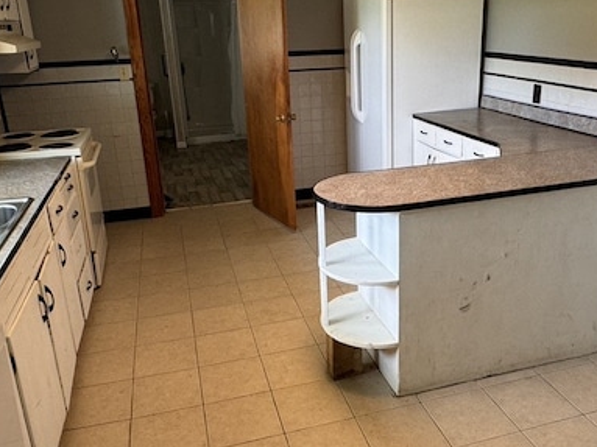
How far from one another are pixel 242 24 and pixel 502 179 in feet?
9.06

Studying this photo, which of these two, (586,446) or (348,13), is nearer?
(586,446)

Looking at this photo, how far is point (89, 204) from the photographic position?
11.6 ft

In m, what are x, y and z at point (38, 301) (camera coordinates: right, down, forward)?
(-0.91, 0.27, 2.13)

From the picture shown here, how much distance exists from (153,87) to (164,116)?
1.36ft

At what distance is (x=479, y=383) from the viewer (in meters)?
2.50

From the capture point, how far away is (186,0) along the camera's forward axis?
6.91 meters

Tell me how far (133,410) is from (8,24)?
8.10 ft

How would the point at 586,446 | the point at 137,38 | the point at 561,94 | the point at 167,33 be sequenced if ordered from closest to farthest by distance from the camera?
1. the point at 586,446
2. the point at 561,94
3. the point at 137,38
4. the point at 167,33

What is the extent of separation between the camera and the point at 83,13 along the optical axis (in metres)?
4.25

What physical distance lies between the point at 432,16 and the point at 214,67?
392cm

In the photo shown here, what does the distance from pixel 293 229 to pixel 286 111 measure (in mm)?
883

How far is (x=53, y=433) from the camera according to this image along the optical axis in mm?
2164

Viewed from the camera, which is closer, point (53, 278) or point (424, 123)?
point (53, 278)

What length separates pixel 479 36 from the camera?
401 cm

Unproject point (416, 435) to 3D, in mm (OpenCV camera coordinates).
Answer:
(459, 815, 2225)

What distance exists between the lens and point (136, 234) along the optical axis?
4470 millimetres

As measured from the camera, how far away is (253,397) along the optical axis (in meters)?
2.52

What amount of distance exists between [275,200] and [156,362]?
1922mm

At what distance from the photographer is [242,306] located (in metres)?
3.30

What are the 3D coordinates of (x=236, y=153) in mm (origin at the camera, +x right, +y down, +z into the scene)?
(-712, -819, 6805)

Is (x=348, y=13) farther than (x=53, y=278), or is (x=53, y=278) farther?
(x=348, y=13)

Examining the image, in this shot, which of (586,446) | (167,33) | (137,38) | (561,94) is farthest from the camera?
(167,33)
